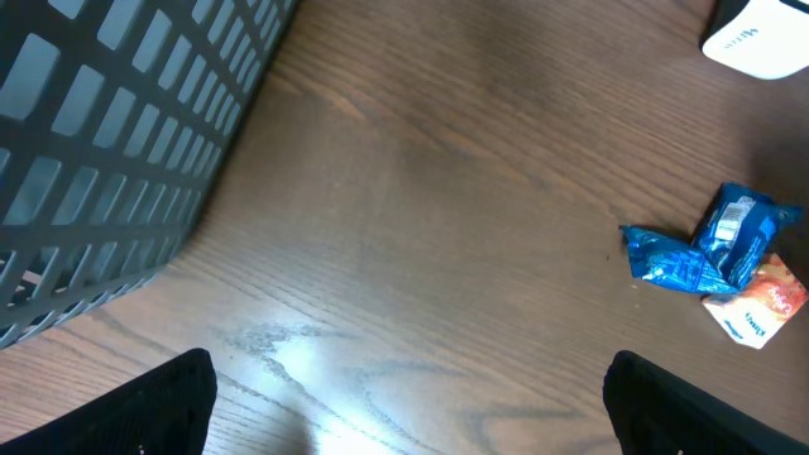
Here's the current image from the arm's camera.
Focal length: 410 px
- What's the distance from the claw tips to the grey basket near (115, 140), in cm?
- 17.6 cm.
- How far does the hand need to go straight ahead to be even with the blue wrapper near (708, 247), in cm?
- 25.3 cm.
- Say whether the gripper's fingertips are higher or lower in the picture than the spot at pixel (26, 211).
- Lower.
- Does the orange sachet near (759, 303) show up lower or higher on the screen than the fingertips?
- Higher.
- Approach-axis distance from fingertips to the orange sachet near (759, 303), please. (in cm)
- 22.6 cm.
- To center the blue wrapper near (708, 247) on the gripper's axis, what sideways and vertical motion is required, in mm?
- 273 mm right / 105 mm down.
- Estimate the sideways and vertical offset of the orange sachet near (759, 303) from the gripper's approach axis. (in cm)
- 31.5 cm right / 14.8 cm down.
